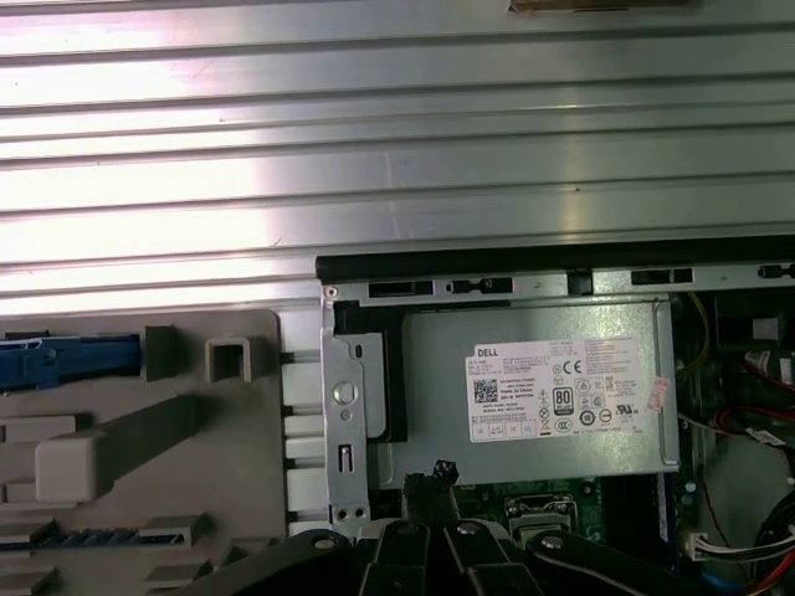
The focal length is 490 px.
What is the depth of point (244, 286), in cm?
37.3
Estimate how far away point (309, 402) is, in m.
0.37
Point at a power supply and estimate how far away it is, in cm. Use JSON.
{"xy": [534, 397], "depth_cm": 21.6}
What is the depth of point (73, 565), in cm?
35.7
